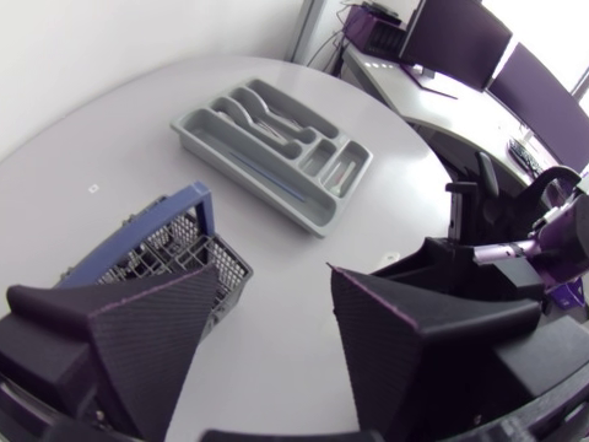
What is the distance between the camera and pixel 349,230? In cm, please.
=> 52.3
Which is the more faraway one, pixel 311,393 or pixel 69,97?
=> pixel 69,97
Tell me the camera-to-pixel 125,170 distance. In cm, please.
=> 44.9
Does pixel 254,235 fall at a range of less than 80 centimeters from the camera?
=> Yes
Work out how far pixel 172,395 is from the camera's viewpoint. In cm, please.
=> 7.2
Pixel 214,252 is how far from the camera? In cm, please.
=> 30.5
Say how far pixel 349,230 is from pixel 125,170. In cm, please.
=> 44.2
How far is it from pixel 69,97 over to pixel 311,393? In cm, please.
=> 78.7
